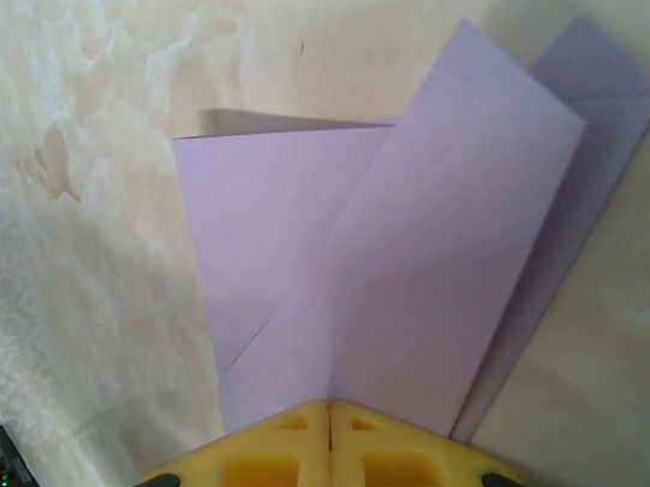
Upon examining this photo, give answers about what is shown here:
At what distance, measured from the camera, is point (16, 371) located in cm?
35.4

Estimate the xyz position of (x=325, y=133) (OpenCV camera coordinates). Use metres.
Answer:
(0.000, -0.018, 0.078)

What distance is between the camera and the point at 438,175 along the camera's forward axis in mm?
66

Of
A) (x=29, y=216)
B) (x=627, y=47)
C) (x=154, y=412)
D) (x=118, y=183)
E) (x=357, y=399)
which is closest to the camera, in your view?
(x=627, y=47)

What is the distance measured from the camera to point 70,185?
172 millimetres

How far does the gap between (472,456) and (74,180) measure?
0.518ft

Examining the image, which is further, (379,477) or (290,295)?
(290,295)

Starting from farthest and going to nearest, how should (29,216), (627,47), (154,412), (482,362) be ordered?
(29,216)
(154,412)
(482,362)
(627,47)

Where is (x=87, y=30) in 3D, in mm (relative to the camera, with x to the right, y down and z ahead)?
(-67, -60, 133)

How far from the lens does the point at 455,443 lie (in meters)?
0.073

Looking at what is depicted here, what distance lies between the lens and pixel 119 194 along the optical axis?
0.143 m

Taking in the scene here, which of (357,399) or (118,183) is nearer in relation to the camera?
(357,399)

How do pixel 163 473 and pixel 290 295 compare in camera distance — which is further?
pixel 290 295

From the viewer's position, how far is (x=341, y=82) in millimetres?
73

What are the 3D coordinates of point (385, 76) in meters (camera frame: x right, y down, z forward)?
(0.009, -0.024, 0.068)

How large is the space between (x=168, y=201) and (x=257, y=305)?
0.132ft

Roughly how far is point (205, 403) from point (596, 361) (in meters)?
0.107

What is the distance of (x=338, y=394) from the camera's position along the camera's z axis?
0.296 ft

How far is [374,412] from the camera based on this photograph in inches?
3.28

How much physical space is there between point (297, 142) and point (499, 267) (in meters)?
0.040

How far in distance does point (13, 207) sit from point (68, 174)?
98 millimetres

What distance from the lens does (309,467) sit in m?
0.066

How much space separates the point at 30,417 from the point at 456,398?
1.282 feet
